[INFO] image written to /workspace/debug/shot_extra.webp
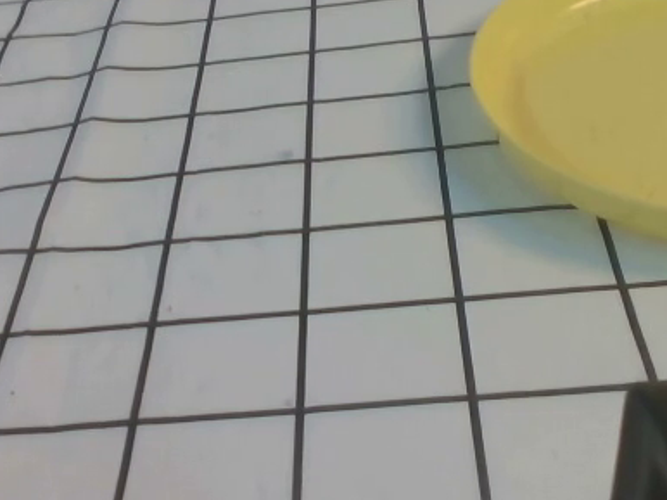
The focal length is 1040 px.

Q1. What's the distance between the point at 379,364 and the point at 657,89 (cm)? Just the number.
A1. 15.9

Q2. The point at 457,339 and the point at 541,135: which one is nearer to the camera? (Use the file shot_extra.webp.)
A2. point at 457,339

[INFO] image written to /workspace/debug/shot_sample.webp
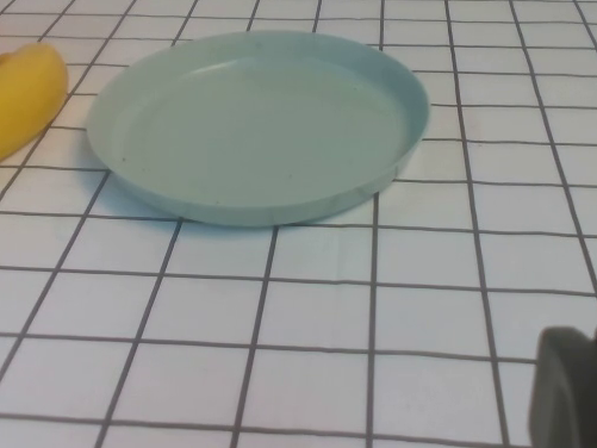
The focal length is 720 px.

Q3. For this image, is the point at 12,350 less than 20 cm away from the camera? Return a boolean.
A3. False

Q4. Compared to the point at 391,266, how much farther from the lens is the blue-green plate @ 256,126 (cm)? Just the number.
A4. 9.0

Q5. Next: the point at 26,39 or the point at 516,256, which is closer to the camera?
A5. point at 516,256

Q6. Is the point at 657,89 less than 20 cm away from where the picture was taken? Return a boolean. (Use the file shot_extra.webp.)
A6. False

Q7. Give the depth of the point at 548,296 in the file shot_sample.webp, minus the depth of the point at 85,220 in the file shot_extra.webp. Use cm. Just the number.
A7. -5.2

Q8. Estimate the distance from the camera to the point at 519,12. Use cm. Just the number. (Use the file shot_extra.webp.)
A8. 41.5

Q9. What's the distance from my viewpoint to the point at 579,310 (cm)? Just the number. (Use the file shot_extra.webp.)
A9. 30.9

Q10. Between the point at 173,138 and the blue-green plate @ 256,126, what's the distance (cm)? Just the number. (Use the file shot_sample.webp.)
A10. 4.9

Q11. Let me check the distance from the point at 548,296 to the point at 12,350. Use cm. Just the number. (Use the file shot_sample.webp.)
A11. 23.2

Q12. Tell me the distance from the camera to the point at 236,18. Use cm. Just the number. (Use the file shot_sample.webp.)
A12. 55.5

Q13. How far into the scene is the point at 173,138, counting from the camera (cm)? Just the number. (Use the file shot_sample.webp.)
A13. 42.1

